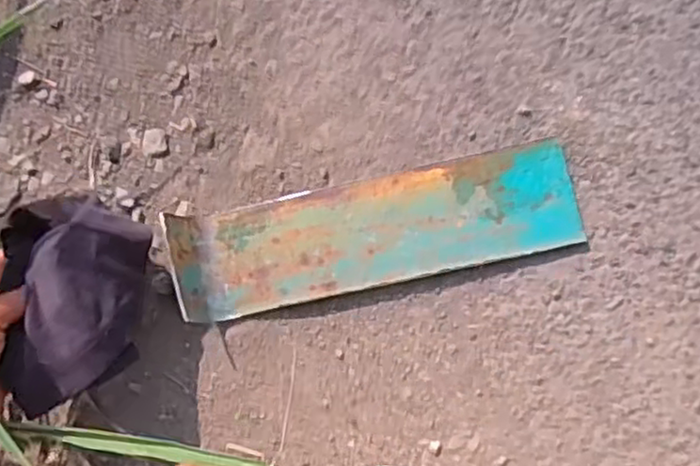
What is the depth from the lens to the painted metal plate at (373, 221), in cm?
56.8
